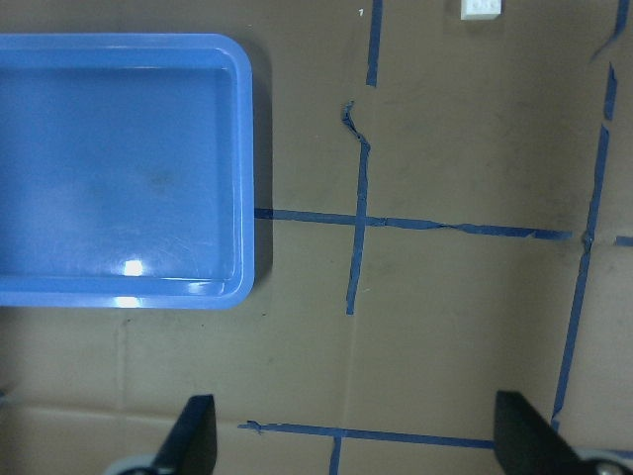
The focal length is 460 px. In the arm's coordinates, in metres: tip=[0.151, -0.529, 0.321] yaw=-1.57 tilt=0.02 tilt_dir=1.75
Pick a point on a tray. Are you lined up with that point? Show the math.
Tray: at (126, 129)
Spot straight below the gripper: (337, 262)
Gap right in the picture ≈ -0.214 m
Gap up in the picture ≈ 0.141 m
Picture right, in the arm's axes = (cos(yaw), sin(yaw)) = (cos(-1.57), sin(-1.57)) = (0.001, -1.000)
Picture up, in the arm's axes = (-sin(yaw), cos(yaw)) = (1.000, 0.001)
Move = gap right × picture right + gap up × picture up = -0.214 × (0.001, -1.000) + 0.141 × (1.000, 0.001) = (0.141, 0.214) m
New position = tip + move = (0.151, -0.529) + (0.141, 0.214) = (0.292, -0.315) m
Distance to move = √(0.141² + 0.214²) = 0.256 m
Lined up (within 0.02 m)? 0.256 ≥ 0.02, so no
